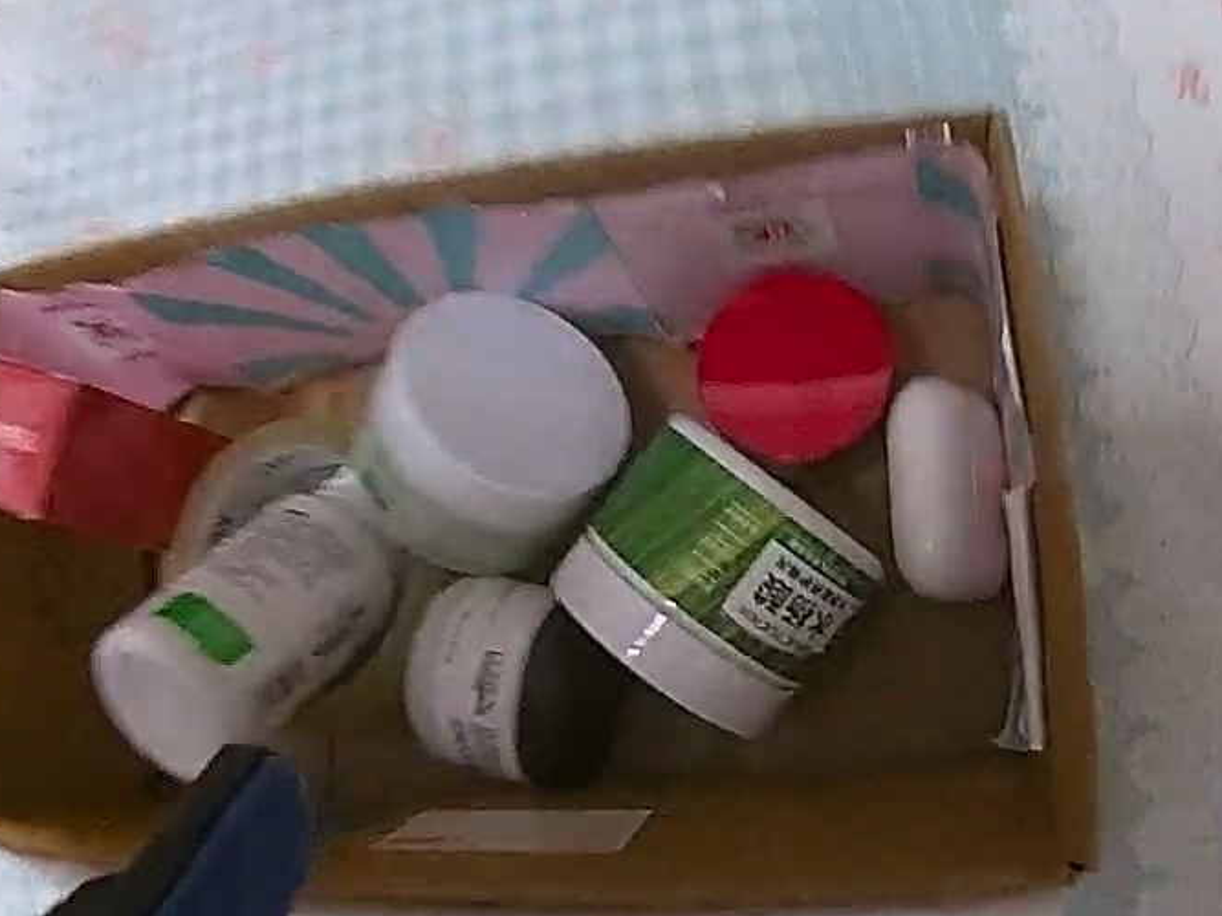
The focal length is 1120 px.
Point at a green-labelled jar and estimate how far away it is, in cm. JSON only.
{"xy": [720, 576], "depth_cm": 24.6}
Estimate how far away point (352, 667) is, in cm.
28.1
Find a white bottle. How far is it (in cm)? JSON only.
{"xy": [253, 603], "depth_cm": 25.8}
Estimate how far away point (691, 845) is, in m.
0.235
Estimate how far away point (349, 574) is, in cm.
28.0
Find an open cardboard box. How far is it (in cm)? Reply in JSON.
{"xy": [766, 869], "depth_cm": 21.3}
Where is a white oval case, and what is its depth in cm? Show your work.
Pixel: (944, 488)
Edge pixels: (942, 377), (953, 602)
Size in the image = √((953 − 942)² + (602 − 377)²) = 225 px
True size ≈ 5.5 cm
Distance from the camera = focal length × true size ÷ size in the image = 1120 × 5.5 ÷ 225 = 27.4 cm
